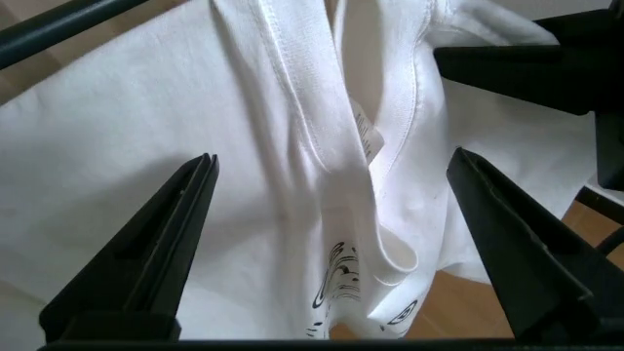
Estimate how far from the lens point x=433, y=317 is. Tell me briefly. Depth: 1135 mm.
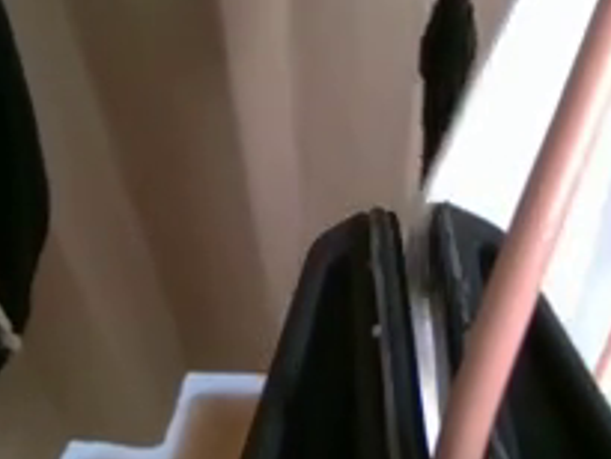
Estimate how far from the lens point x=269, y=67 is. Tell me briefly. Depth: 923 mm.
